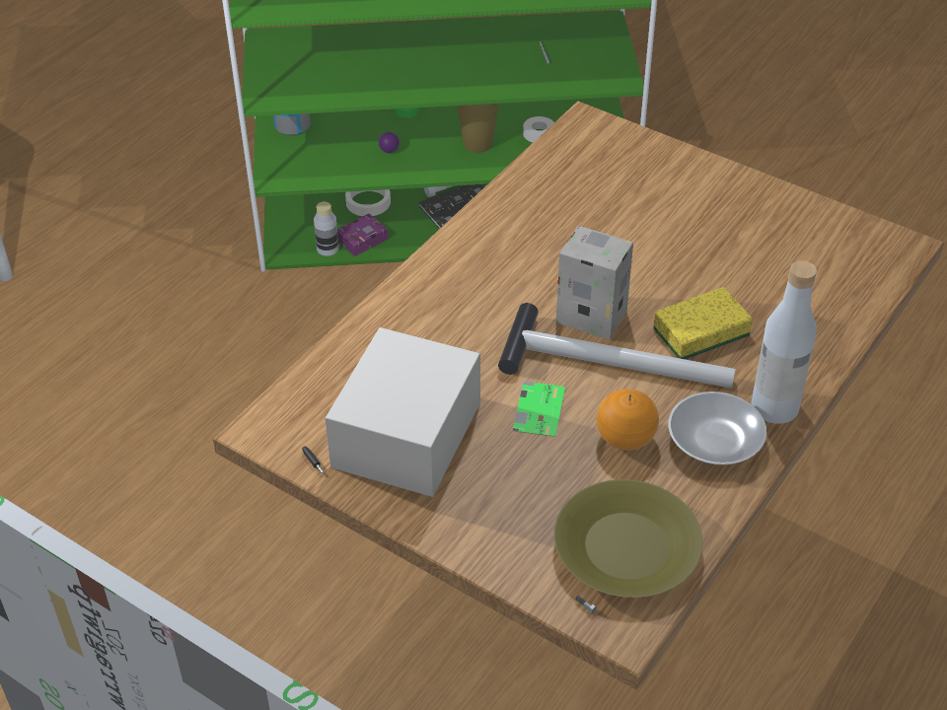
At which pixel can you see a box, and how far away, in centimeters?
(403, 411), 172.9 centimeters

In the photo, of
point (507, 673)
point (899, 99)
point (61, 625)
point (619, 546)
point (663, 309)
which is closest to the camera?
point (61, 625)

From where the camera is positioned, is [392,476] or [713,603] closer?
[392,476]

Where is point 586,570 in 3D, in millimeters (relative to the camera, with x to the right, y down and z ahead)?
(128, 243, 1663)

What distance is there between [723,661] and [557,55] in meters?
1.230

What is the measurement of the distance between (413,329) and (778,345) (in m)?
0.489

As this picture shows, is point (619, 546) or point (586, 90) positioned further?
point (586, 90)

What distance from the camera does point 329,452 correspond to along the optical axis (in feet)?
5.792

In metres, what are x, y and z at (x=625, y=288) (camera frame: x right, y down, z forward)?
(0.200, -0.087, 1.932)

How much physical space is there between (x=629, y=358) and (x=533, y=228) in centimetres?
30.8

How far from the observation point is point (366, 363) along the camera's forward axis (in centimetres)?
178.6

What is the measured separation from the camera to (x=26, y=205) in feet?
10.538

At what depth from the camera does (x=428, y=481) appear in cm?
173.6

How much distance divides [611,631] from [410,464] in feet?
0.999

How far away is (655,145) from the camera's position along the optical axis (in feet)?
7.339

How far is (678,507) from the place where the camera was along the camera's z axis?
171.8cm

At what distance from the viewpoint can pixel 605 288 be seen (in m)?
1.881

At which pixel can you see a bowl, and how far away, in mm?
(717,428), 1824 mm

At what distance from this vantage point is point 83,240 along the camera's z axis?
3.130 m
